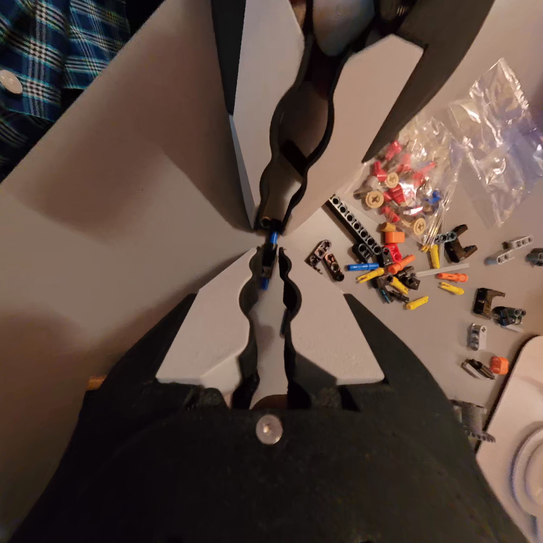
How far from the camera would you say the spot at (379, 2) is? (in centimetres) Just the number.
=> 7.8
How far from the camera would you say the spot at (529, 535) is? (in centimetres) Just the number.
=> 22.2
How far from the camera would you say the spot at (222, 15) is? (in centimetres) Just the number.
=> 8.5
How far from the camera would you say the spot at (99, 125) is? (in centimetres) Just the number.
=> 13.3
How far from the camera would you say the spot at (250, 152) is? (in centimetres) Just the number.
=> 11.5
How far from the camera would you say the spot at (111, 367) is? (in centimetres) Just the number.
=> 13.8
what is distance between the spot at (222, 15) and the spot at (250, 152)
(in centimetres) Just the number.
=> 4.7
